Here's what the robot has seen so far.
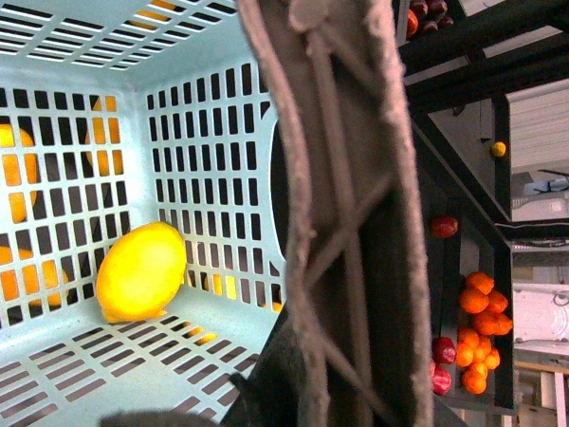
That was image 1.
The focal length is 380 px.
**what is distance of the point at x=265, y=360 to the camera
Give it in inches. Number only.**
3.3

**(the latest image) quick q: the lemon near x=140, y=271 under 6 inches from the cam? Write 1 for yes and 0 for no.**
0

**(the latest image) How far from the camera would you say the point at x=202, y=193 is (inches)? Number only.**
12.4

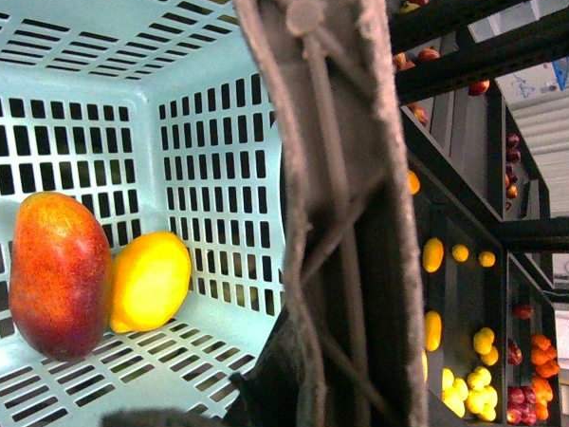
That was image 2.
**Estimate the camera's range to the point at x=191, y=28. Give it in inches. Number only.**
9.1

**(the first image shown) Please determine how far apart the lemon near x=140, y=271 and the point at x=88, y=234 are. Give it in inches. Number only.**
2.1

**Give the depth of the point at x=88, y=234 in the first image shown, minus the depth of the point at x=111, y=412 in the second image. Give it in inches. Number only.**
3.5

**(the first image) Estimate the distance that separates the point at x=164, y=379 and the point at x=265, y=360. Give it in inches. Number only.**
7.7

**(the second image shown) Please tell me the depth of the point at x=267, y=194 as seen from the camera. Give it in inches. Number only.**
10.8

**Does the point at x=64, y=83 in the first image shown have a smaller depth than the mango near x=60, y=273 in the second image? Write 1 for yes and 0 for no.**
0

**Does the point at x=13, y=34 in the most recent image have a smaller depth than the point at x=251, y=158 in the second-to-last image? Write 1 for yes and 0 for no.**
1

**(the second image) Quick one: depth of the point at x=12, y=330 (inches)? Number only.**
10.3

